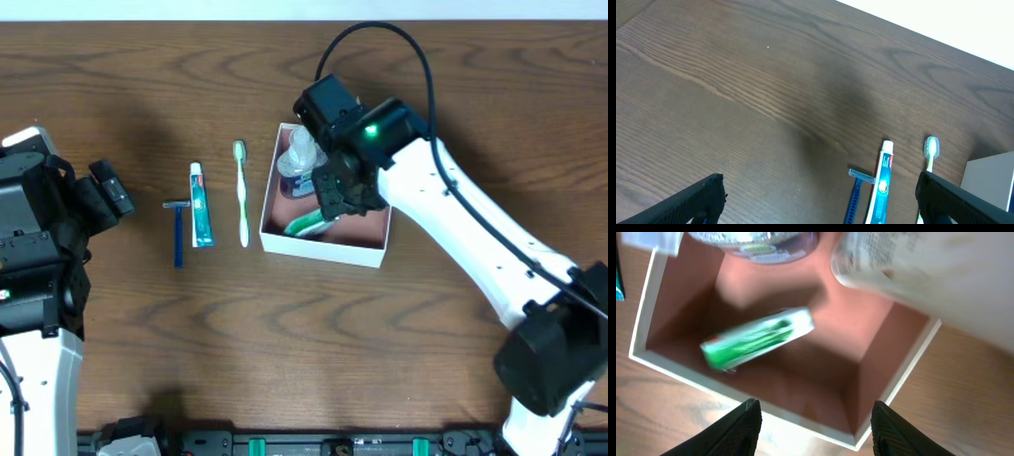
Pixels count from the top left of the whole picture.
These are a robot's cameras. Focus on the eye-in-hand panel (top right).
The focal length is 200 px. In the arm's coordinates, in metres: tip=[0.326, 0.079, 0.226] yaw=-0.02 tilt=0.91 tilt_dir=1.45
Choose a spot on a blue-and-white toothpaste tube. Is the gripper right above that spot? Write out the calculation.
Blue-and-white toothpaste tube: at (883, 180)
Spot straight below the gripper: (795, 200)
Error right in the image ≈ 0.134 m
Error up in the image ≈ 0.030 m
Image right, in the arm's axes = (cos(yaw), sin(yaw)) = (cos(-0.02), sin(-0.02)) = (1.000, -0.020)
Image up, in the arm's axes = (-sin(yaw), cos(yaw)) = (0.020, 1.000)
Move = error right × image right + error up × image up = 0.134 × (1.000, -0.020) + 0.030 × (0.020, 1.000) = (0.135, 0.027) m
Goal = tip + move = (0.326, 0.079) + (0.135, 0.027) = (0.461, 0.106) m
Distance to move = √(0.135² + 0.027²) = 0.138 m
Lined up (within 0.02 m)? 0.138 ≥ 0.02, so no
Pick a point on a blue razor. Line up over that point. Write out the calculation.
Blue razor: at (855, 193)
Spot straight below the gripper: (795, 200)
Error right in the image ≈ 0.092 m
Error up in the image ≈ 0.012 m
Image right, in the arm's axes = (cos(yaw), sin(yaw)) = (cos(-0.02), sin(-0.02)) = (1.000, -0.020)
Image up, in the arm's axes = (-sin(yaw), cos(yaw)) = (0.020, 1.000)
Move = error right × image right + error up × image up = 0.092 × (1.000, -0.020) + 0.012 × (0.020, 1.000) = (0.092, 0.010) m
Goal = tip + move = (0.326, 0.079) + (0.092, 0.010) = (0.418, 0.089) m
Distance to move = √(0.092² + 0.010²) = 0.093 m
Lined up to begin with (within 0.02 m)? 0.093 ≥ 0.02, so no
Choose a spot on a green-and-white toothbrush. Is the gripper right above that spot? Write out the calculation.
Green-and-white toothbrush: at (931, 149)
Spot straight below the gripper: (795, 200)
Error right in the image ≈ 0.225 m
Error up in the image ≈ 0.082 m
Image right, in the arm's axes = (cos(yaw), sin(yaw)) = (cos(-0.02), sin(-0.02)) = (1.000, -0.020)
Image up, in the arm's axes = (-sin(yaw), cos(yaw)) = (0.020, 1.000)
Move = error right × image right + error up × image up = 0.225 × (1.000, -0.020) + 0.082 × (0.020, 1.000) = (0.227, 0.077) m
Goal = tip + move = (0.326, 0.079) + (0.227, 0.077) = (0.553, 0.156) m
Distance to move = √(0.227² + 0.077²) = 0.240 m
Lined up (within 0.02 m)? 0.240 ≥ 0.02, so no
